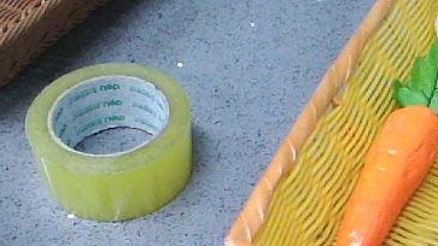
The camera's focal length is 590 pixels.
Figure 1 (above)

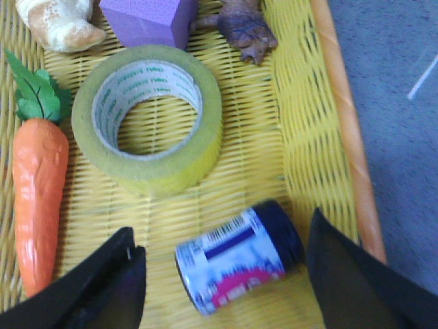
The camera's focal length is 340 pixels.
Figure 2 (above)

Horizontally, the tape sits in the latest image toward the left.
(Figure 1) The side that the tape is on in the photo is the left.
